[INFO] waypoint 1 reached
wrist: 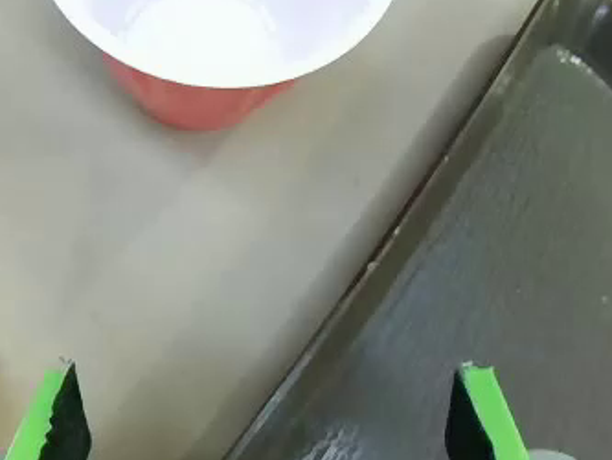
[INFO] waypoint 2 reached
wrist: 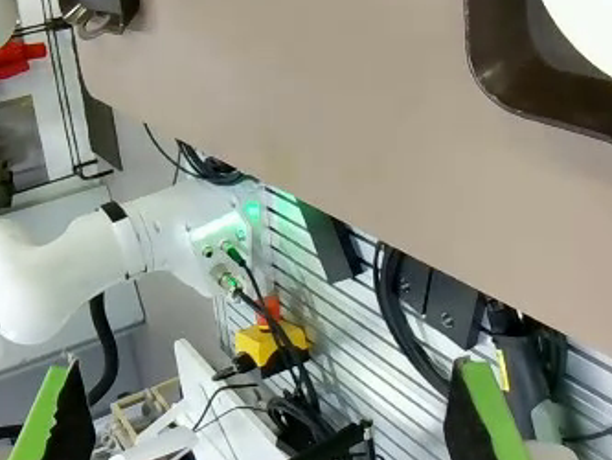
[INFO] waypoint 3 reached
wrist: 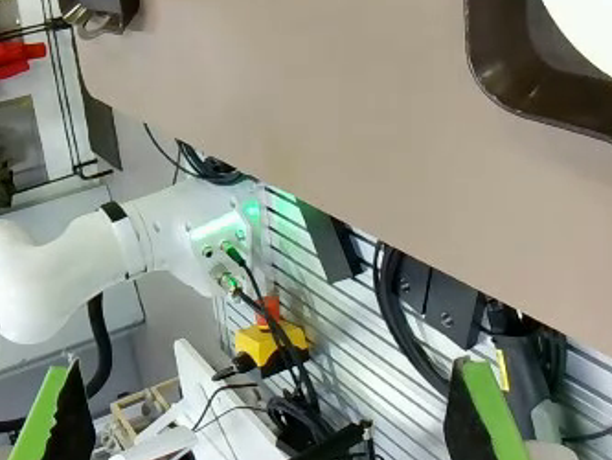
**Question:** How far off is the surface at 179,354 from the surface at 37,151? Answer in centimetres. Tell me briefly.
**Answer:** 380.0 cm

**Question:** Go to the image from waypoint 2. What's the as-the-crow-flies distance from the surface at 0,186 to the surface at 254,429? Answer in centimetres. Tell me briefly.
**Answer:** 384.7 cm

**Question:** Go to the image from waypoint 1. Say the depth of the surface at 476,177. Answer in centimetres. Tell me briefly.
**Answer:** Looks like 27.5 cm.

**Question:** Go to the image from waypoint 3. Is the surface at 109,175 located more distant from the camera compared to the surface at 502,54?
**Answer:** Yes.

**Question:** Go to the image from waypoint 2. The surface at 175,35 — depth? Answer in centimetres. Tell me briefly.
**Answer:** Somewhere near 65.1 cm.

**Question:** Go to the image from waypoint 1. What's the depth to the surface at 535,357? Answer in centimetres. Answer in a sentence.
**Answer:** It's 27.0 cm away.

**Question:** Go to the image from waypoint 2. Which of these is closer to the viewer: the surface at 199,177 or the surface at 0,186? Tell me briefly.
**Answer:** Looks like the surface at 199,177.

